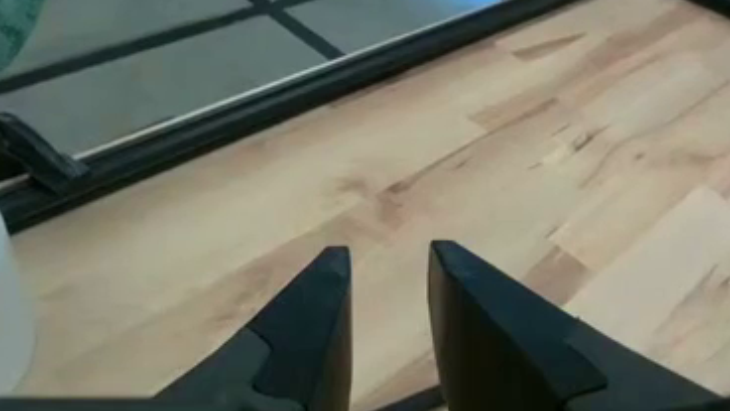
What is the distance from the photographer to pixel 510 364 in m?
0.071

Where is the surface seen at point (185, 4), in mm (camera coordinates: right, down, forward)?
(-635, -708, 2193)

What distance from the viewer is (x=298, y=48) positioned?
2095mm

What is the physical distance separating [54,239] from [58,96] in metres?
1.565

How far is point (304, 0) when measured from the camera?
2.345 meters

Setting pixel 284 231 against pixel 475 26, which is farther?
pixel 475 26

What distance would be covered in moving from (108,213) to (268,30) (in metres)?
1.880

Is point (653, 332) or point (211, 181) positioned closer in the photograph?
point (653, 332)

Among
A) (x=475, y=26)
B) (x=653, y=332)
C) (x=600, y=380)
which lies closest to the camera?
(x=600, y=380)

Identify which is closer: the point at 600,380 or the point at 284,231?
the point at 600,380

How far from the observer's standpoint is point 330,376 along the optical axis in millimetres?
72

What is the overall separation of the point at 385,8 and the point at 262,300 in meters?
2.200

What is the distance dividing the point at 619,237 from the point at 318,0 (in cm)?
210.7

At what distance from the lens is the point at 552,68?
585mm

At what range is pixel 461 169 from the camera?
0.461 metres

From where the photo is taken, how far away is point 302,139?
458 millimetres

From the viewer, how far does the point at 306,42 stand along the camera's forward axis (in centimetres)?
213.3

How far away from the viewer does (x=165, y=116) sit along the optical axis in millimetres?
1740

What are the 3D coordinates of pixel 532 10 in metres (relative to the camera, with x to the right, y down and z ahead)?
(0.170, -0.198, 0.651)

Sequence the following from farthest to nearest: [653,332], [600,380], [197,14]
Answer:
[197,14], [653,332], [600,380]

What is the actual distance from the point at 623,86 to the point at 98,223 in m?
0.455

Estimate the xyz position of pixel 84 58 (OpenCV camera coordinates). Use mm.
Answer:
(-850, -443, 1868)

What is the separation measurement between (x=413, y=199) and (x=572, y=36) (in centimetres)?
31.4
